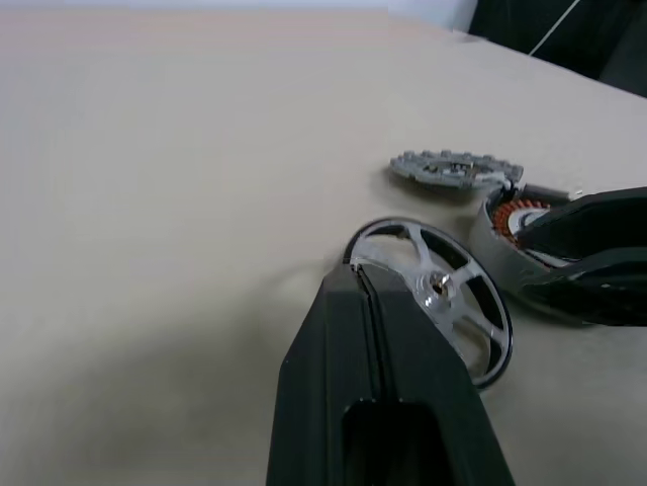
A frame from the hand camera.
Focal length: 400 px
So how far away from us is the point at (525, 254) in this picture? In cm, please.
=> 17.9 cm
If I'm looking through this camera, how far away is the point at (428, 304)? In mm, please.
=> 145 mm
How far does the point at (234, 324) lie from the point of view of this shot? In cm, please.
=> 15.2 cm
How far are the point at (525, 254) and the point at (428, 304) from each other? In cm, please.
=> 6.5 cm
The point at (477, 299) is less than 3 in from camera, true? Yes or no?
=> no
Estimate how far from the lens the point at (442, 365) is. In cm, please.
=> 6.2 cm
